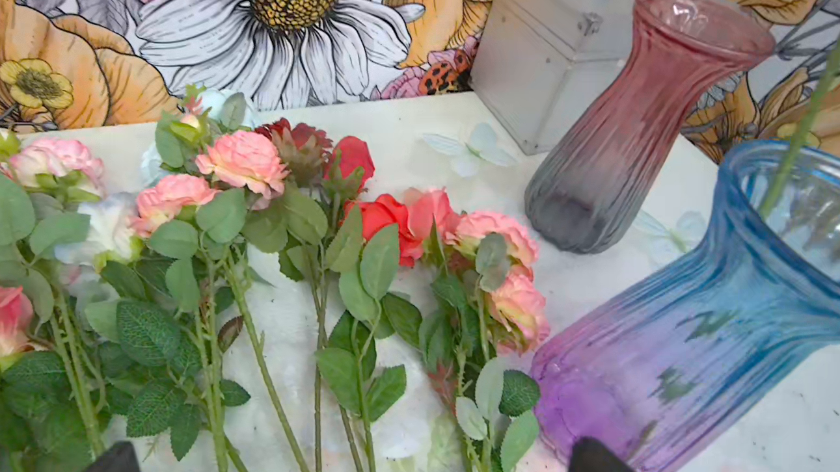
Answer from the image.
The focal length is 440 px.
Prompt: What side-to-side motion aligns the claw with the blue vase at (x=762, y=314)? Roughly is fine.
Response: 0.18 m right or so.

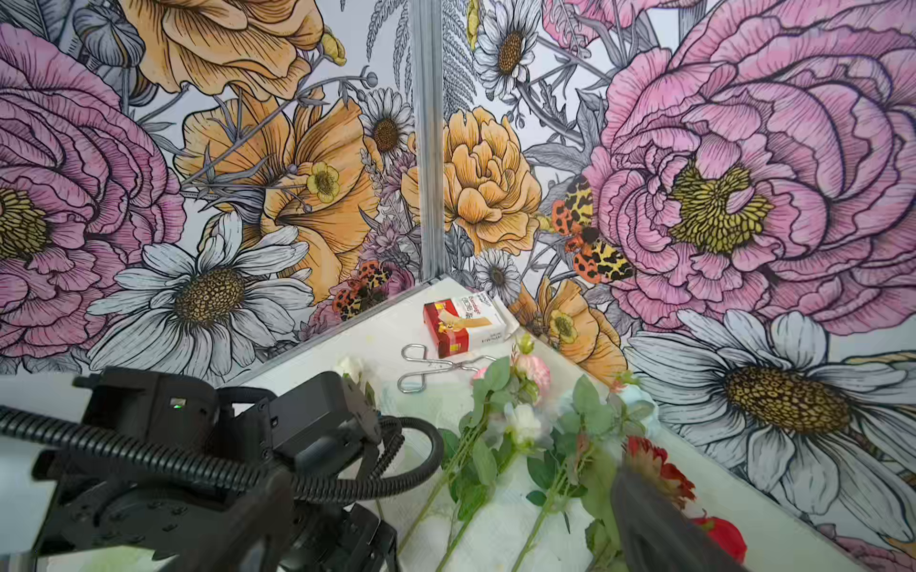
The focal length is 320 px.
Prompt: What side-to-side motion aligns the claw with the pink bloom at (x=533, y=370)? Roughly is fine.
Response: 0.12 m right or so.

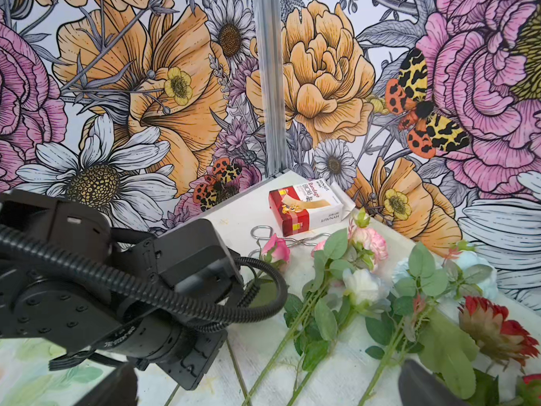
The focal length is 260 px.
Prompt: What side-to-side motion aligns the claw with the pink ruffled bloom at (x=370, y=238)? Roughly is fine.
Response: 0.17 m right or so.

